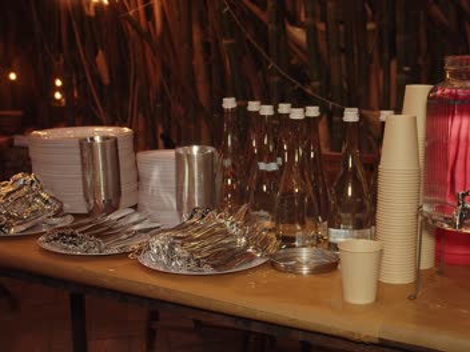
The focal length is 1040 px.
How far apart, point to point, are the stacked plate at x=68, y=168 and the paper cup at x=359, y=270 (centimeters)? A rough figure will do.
roughly 77 cm
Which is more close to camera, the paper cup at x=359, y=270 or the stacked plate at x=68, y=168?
Should be the paper cup.
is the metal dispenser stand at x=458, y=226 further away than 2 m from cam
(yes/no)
No
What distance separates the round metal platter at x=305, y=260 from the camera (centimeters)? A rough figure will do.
183 cm from the camera.
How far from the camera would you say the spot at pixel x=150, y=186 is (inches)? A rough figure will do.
Around 80 in.
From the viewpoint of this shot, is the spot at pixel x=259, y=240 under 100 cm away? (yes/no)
No
